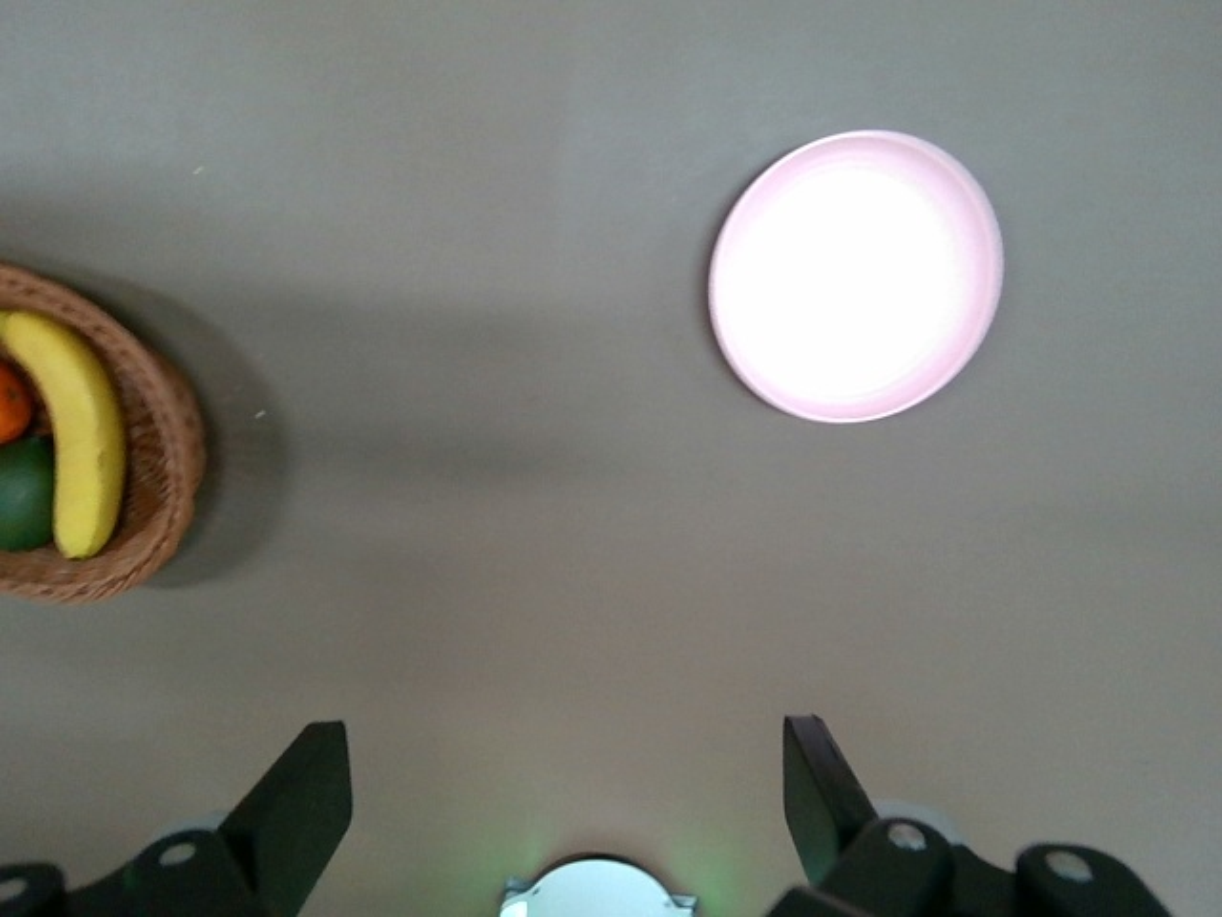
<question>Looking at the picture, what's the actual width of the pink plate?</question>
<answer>20.3 centimetres</answer>
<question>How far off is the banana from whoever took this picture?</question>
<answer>52.7 centimetres</answer>
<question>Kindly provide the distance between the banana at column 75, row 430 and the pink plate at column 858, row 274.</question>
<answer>57.3 centimetres</answer>
